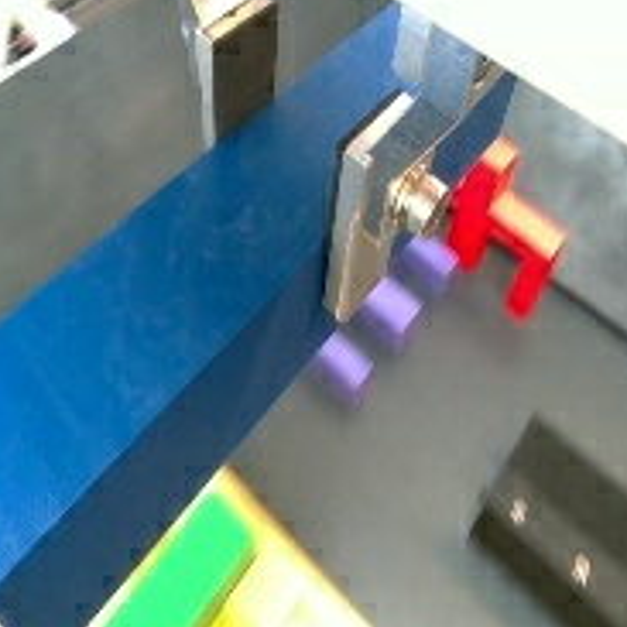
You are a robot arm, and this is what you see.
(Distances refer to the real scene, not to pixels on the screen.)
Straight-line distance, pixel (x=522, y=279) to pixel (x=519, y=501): 6.3 inches.
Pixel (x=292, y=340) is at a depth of 5.9 inches.
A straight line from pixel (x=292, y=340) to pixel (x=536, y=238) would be 16.1 inches long.
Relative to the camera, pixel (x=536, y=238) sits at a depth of 19.7 inches.
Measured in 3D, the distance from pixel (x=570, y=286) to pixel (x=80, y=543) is 21.3 inches.
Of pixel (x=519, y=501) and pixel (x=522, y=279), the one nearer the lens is pixel (x=519, y=501).
